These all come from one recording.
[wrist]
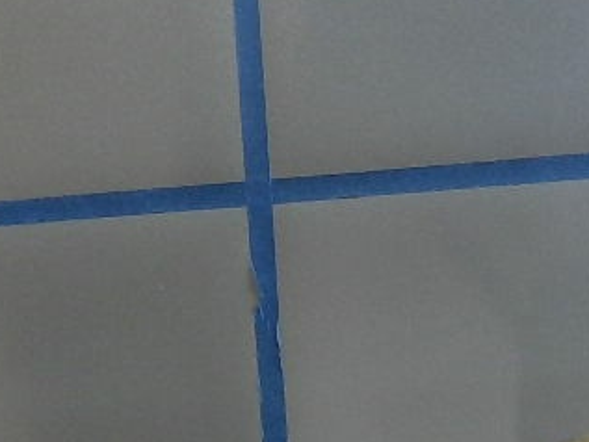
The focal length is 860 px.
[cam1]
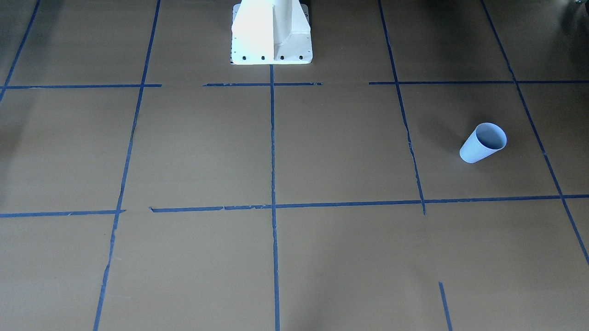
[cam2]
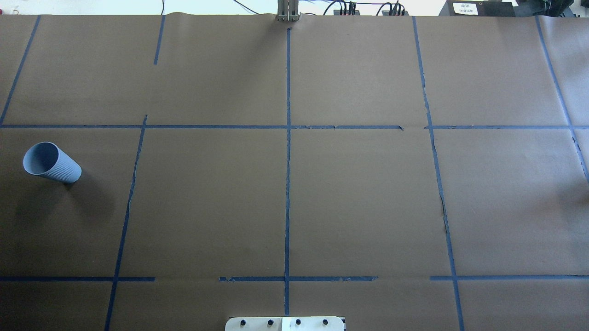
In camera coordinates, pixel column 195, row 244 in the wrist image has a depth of 0.345m.
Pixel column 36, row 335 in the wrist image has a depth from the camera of 0.349m.
